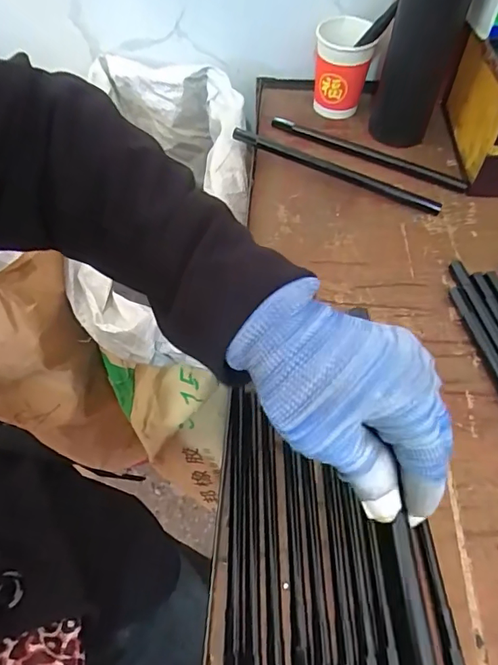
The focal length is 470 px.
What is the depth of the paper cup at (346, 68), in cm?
55.1
